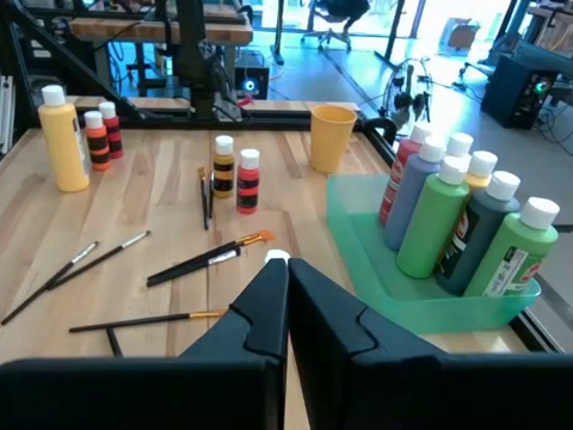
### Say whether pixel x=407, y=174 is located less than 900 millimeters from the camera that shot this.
Yes.

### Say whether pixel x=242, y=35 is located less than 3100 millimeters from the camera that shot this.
Yes.

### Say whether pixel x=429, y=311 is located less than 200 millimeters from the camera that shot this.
No.

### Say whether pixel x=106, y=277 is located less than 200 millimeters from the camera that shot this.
No.

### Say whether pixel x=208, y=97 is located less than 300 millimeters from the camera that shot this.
No.

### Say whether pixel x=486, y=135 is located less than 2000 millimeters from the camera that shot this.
No.

